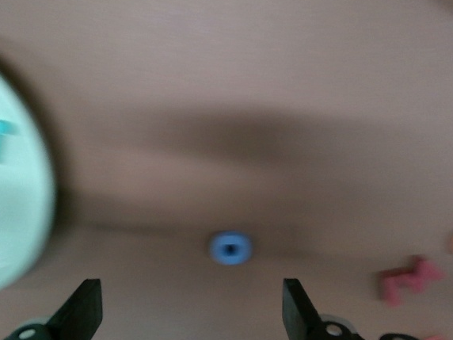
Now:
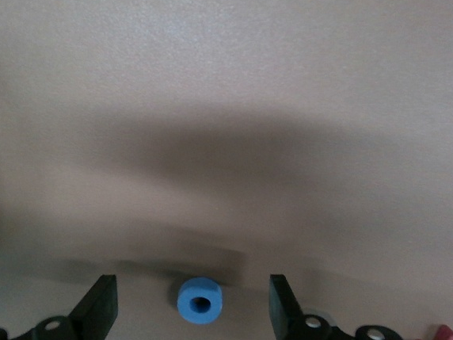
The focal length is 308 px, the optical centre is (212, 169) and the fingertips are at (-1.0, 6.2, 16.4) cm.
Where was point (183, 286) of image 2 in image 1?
[215, 238]
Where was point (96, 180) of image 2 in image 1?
[151, 159]
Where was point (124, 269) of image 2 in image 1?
[171, 226]
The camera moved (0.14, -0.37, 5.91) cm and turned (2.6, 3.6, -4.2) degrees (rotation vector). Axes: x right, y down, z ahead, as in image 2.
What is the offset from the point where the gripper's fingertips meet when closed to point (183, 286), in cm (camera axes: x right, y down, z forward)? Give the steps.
In image 1: (215, 238)
Lens distortion: small
Corrected for the turn = (215, 238) rotated by (-2.6, -3.6, 4.2) degrees = (190, 252)
Parallax in y = 252 - 286 = -34 px
Pixels from centre = 252 - 169 = 83 px
Depth = (focal length · move down - pixels from centre · move ahead) / parallax = (308 · (-0.37) - 83 · 5.91) / (-34) = (-113.96 - 490.53) / (-34) = -604.49 / (-34) = 17.8 cm
Right of the camera = (x - centre x) · depth / focal length = (183 - 212) · 17.8 / 308 = -1.7 cm
Down from the camera = (y - centre y) · depth / focal length = (286 - 169) · 17.8 / 308 = 6.8 cm
Offset = (right, down, depth) - fingertips = (-1.7, 6.8, 17.8) - (-1.0, 6.2, 16.4) = (-0.7, 0.6, 1.4) cm
Between the fingers? maybe
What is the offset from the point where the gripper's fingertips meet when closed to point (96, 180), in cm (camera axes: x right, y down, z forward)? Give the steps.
In image 1: (151, 159)
Lens distortion: small
Corrected for the turn = (151, 159) rotated by (-2.6, -3.6, 4.2) degrees = (131, 168)
Parallax in x = 131 - 96 = 35 px
Pixels from centre = 131 - 212 = -81 px
Depth = (focal length · move right - pixels from centre · move ahead) / parallax = (308 · 0.14 - (-81) · 5.91) / 35 = (43.12 - (-478.71)) / 35 = 521.83 / 35 = 14.9 cm
Right of the camera = (x - centre x) · depth / focal length = (96 - 212) · 14.9 / 308 = -5.6 cm
Down from the camera = (y - centre y) · depth / focal length = (180 - 169) · 14.9 / 308 = 0.5 cm
Offset = (right, down, depth) - fingertips = (-5.6, 0.5, 14.9) - (-1.0, 6.2, 16.4) = (-4.6, -5.7, -1.5) cm
Between the fingers? no
